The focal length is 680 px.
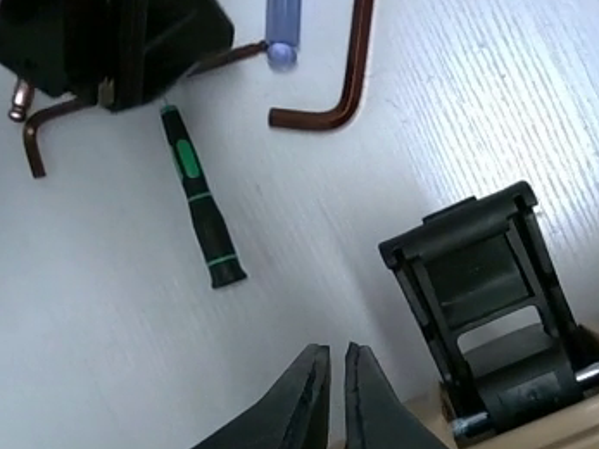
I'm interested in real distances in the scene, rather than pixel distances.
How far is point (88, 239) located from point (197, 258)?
63 millimetres

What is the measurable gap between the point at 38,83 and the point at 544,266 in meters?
0.190

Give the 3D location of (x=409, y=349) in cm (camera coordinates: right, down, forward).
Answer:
(5.9, 6.7, 35.3)

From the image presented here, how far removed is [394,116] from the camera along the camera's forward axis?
35.4 cm

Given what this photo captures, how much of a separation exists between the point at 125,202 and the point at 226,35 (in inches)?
4.69

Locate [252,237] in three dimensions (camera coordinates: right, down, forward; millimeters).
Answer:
(-24, 8, 368)

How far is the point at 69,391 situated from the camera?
0.388 metres

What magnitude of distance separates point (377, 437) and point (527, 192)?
0.423 feet

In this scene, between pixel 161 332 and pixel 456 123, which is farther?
pixel 161 332

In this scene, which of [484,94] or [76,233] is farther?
[76,233]

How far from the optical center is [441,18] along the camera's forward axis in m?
0.350

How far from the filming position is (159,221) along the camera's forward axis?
1.241 ft

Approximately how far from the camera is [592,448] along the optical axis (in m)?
0.175

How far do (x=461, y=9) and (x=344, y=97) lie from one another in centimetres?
7.4

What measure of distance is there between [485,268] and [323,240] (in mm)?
152

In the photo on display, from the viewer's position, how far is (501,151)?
1.129ft

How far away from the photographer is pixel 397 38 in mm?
354

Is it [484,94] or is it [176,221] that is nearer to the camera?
[484,94]

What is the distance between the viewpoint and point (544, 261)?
0.686ft

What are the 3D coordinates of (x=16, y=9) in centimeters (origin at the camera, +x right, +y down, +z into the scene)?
(-9.0, -6.8, 23.2)

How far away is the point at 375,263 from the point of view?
35.6 centimetres
